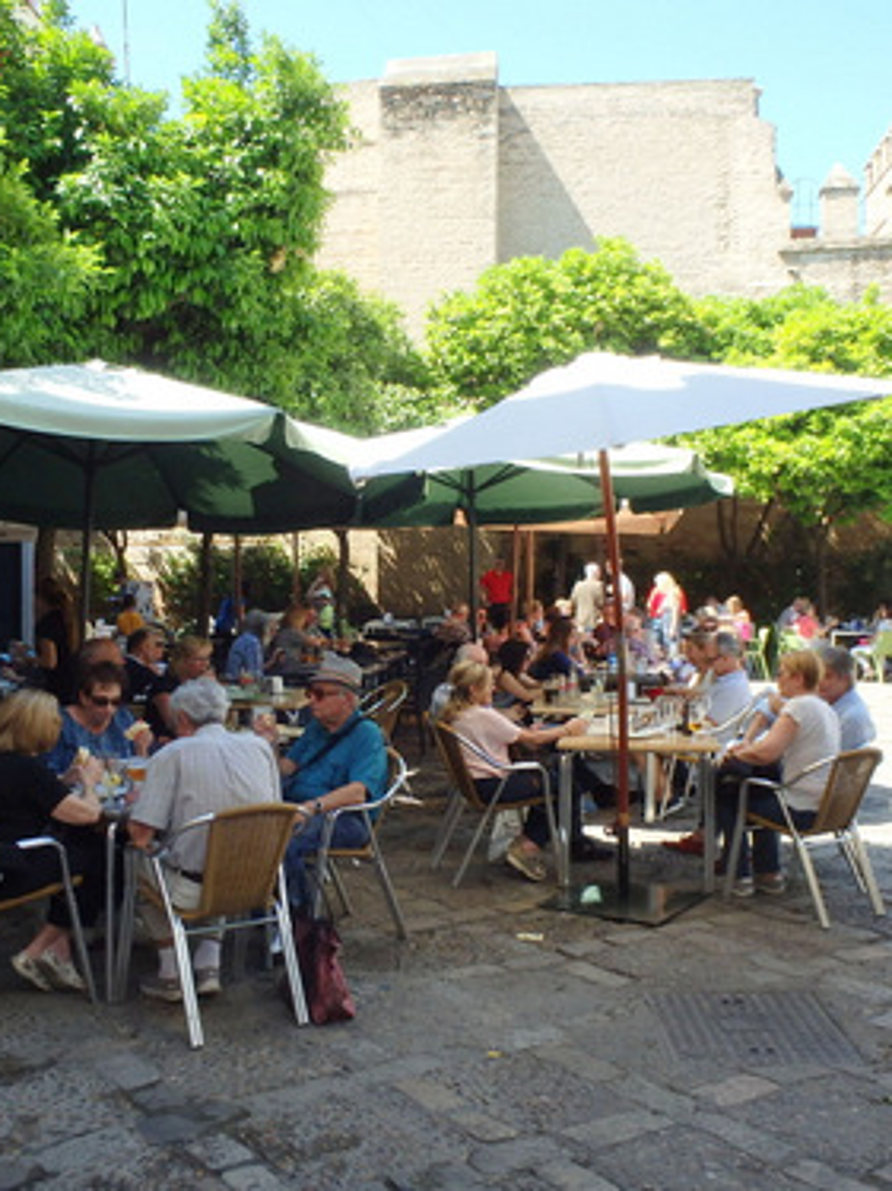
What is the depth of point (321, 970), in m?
4.227
